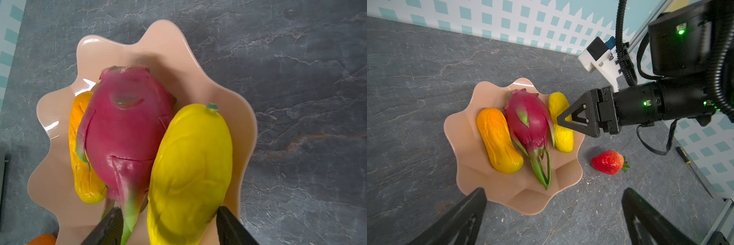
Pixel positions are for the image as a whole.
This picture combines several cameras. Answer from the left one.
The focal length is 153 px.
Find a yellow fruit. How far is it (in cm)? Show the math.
Position in the image: (191, 166)
Edges: (151, 174), (224, 199)
Size in the image = √((224 − 151)² + (199 − 174)²) = 77 px
Physical size ≈ 4.6 cm
Distance from the camera = focal length × physical size ÷ size in the image = 153 × 4.6 ÷ 77 = 9.1 cm
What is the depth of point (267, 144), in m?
0.149
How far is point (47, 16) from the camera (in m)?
0.331
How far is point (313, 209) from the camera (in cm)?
13.2
